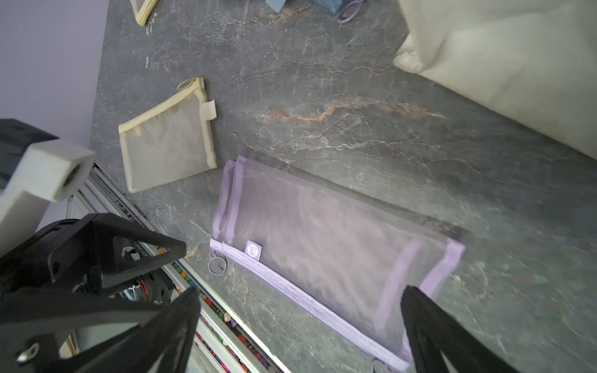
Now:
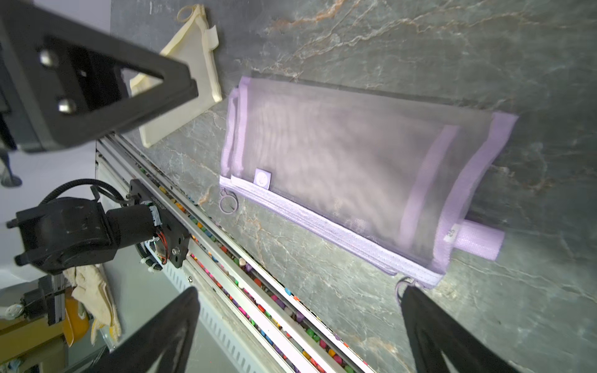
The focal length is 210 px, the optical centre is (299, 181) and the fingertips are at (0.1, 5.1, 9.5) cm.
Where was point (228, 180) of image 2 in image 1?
[218, 244]
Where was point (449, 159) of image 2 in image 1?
[417, 264]
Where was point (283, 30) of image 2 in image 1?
[278, 121]
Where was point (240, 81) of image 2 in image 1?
[237, 159]
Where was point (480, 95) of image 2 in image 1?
[440, 216]
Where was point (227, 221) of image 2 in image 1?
[215, 279]
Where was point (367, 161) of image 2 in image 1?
[350, 253]
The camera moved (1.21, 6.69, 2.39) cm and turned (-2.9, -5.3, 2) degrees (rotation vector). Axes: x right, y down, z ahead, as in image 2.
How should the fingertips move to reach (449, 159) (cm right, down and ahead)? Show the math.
In image 1: (417, 264)
Lens distortion: small, but non-square pixels can throw off triangulation
Depth ~ 15.0 cm
Right of the camera ~ 10.7 cm
Down from the camera ~ -1.4 cm
From the fingertips = (right, down, depth) - fingertips = (10.7, -1.4, 15.0) - (0.1, 5.1, 9.5) = (10.6, -6.5, 5.5) cm
If I closed now, would that point be between the fingertips? no
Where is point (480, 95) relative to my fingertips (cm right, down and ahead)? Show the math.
In image 1: (440, 216)
Lens distortion: small, but non-square pixels can throw off triangulation
Depth ~ 13.8 cm
Right of the camera ~ 11.9 cm
Down from the camera ~ -5.3 cm
From the fingertips = (right, down, depth) - fingertips = (11.9, -5.3, 13.8) - (0.1, 5.1, 9.5) = (11.8, -10.4, 4.3) cm
If I closed now, would that point be between the fingertips? no
